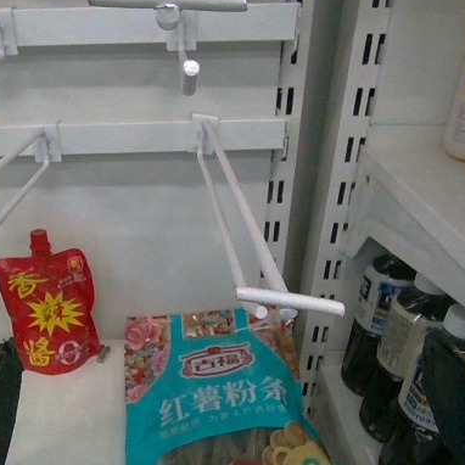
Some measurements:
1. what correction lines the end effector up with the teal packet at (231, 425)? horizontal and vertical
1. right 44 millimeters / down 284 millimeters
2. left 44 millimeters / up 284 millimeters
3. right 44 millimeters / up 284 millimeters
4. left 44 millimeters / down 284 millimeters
1
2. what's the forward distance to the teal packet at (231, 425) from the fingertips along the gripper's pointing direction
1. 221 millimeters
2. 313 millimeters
1
